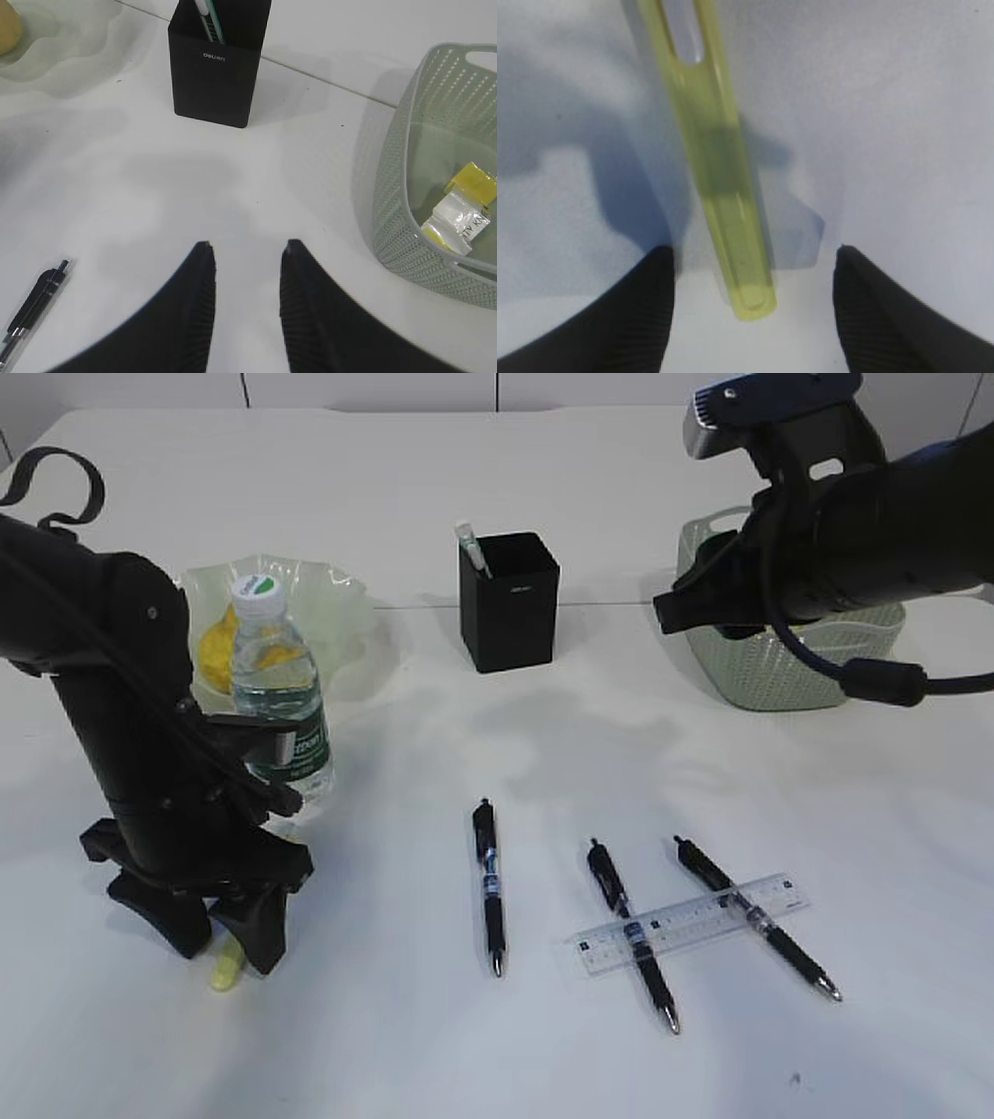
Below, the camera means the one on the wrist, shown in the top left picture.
### Please give the horizontal and the vertical move that line up the jaws with the black pen holder located at (219,66). (in inches) Number only. Use signs: + is right and down.
[-0.7, -0.9]

### Is the green basket located at (403,202) right of the gripper or left of it?
right

### Say the depth of the black pen holder located at (219,66). (in inches) Number only.
12.4

